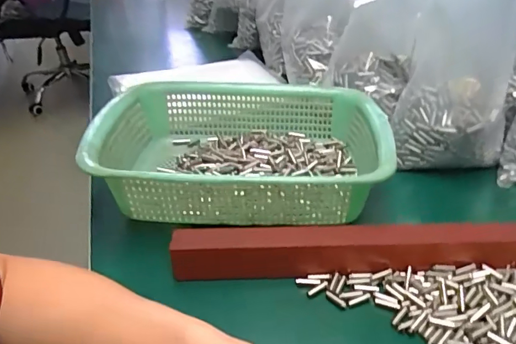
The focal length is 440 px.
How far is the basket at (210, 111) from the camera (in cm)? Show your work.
Edges: (77, 152), (395, 152)
Actual size ≈ 35.5 cm
Size in the image = 395 - 77 = 318 px
Distance = focal length × actual size / size in the image = 440 × 35.5 / 318 = 49.1 cm
